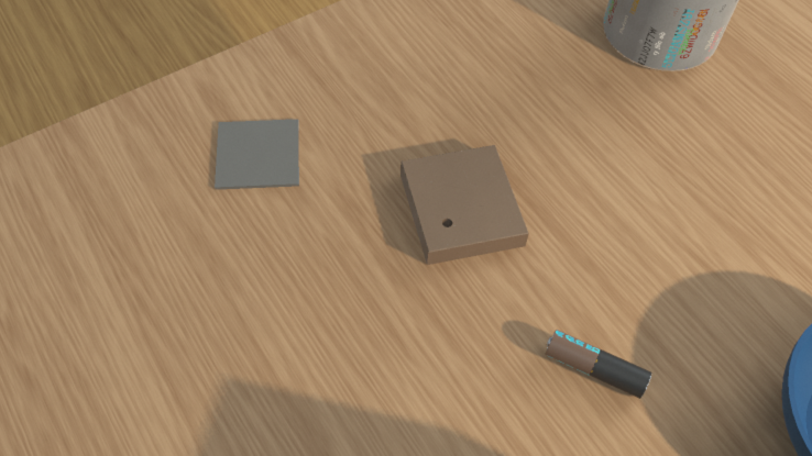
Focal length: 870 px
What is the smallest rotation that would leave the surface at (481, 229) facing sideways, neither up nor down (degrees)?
90°
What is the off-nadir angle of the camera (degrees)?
33°
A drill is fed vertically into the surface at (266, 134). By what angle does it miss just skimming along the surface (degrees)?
90°
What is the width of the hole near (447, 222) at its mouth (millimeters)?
6 mm
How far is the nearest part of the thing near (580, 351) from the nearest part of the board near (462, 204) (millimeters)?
55 mm
